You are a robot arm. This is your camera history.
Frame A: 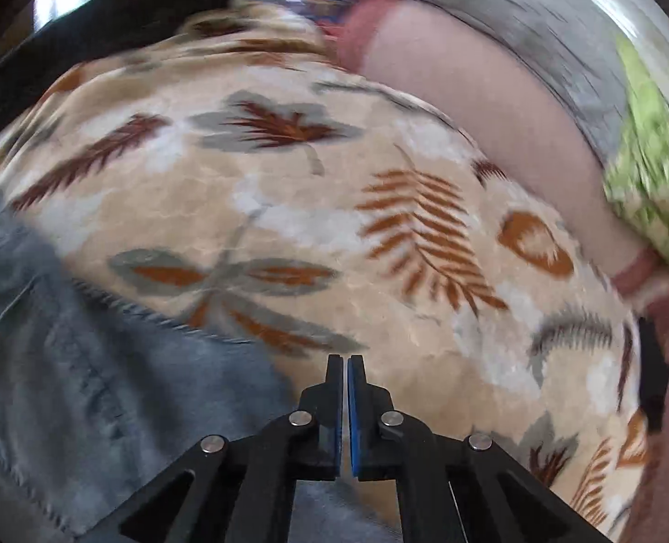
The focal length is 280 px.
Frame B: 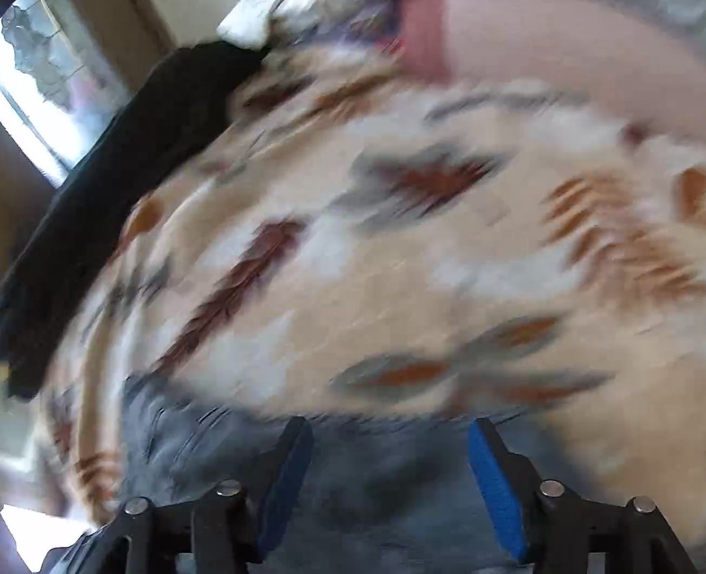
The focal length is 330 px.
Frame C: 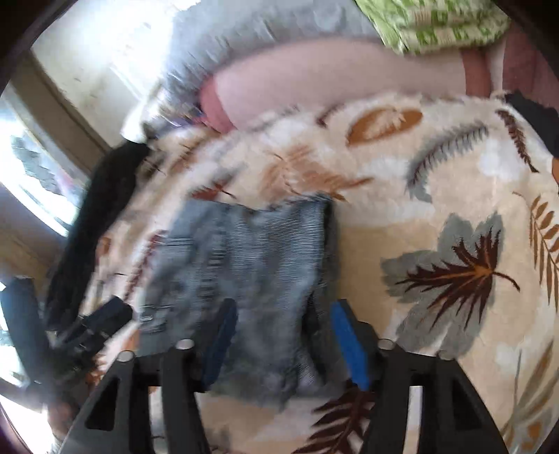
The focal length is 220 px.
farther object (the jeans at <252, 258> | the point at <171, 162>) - The point at <171, 162>
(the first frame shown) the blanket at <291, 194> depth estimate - 214 millimetres
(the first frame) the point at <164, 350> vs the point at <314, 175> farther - The point at <314, 175>
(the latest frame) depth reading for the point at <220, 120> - 520 millimetres
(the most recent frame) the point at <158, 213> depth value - 402 millimetres
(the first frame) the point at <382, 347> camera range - 175 millimetres
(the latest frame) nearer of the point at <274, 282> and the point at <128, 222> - The point at <274, 282>
